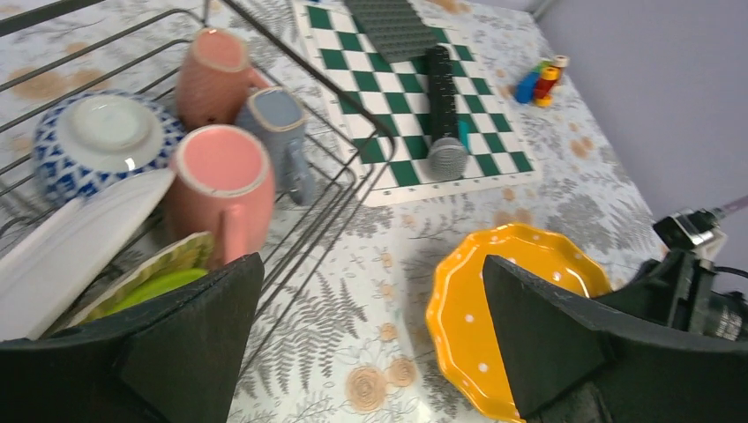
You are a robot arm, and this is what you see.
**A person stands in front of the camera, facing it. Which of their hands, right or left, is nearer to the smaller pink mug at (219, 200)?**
Right.

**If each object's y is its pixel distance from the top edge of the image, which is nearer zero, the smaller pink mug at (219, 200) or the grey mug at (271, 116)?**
The grey mug.

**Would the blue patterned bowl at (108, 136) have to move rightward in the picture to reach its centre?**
Yes.

